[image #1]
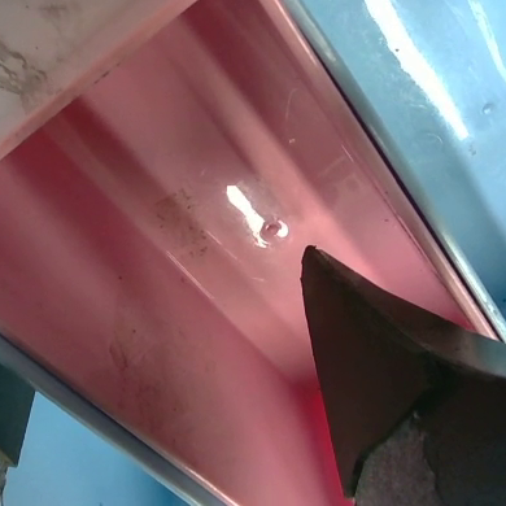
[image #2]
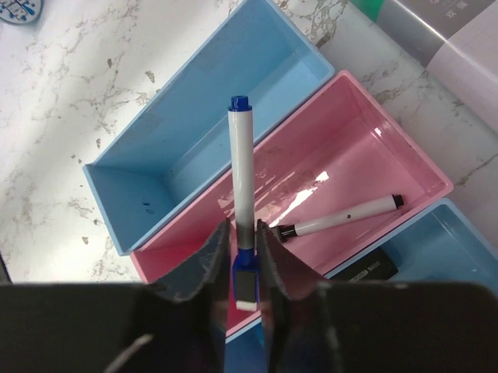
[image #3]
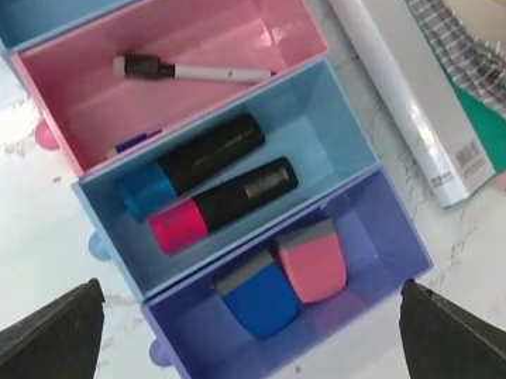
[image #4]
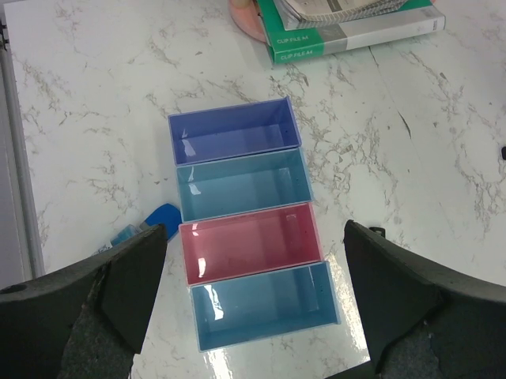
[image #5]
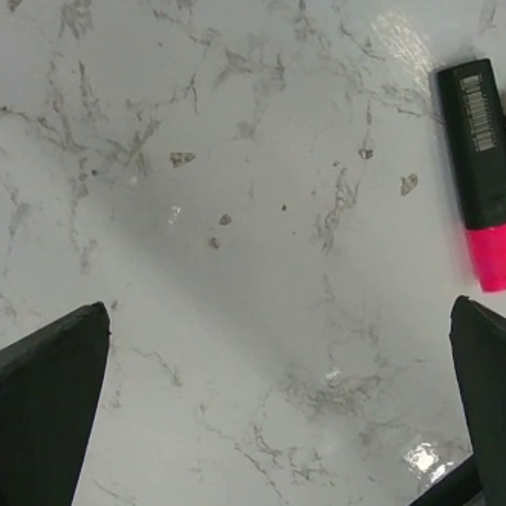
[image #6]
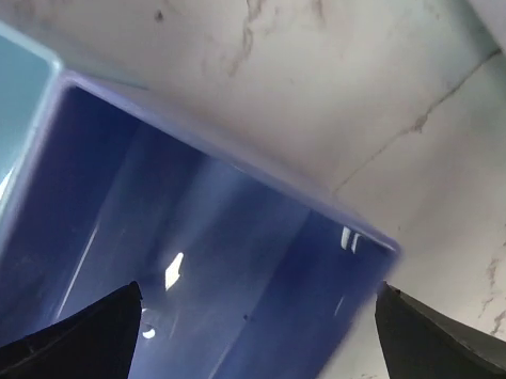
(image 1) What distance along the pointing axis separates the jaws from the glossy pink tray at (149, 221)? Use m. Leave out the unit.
0.017

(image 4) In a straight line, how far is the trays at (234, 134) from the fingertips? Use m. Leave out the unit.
0.355

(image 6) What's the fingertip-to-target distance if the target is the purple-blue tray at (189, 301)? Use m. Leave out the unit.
0.032

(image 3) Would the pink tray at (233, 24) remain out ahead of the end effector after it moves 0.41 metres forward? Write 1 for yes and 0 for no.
0

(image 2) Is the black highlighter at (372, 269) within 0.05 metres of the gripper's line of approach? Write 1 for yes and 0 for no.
0

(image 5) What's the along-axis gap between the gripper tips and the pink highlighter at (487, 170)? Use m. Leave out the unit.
0.112

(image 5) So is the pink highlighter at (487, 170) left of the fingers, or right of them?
right

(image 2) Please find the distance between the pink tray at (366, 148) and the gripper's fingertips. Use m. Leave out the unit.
0.112

